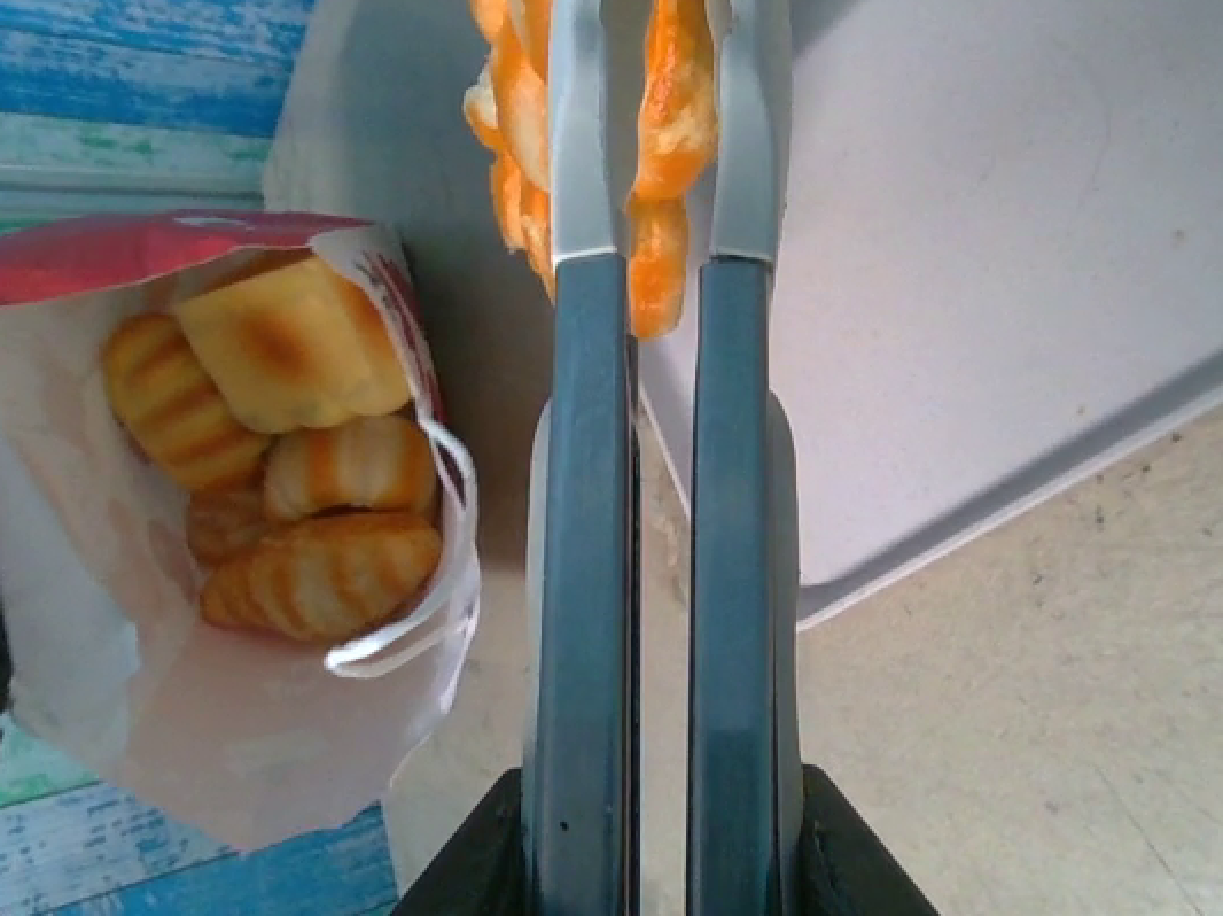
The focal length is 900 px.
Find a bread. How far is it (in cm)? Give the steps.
Pixel: (168, 402)
Endpoints: (115, 331), (237, 486)
Span in pixels = √((237 - 115)² + (486 - 331)²) = 197 px
Real span ≈ 8.8 cm
Depth = focal length · real span / span in pixels = 900 · 8.8 / 197 = 40.2 cm
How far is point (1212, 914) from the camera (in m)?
0.176
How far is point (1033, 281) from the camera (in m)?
0.186
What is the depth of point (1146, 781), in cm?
18.4
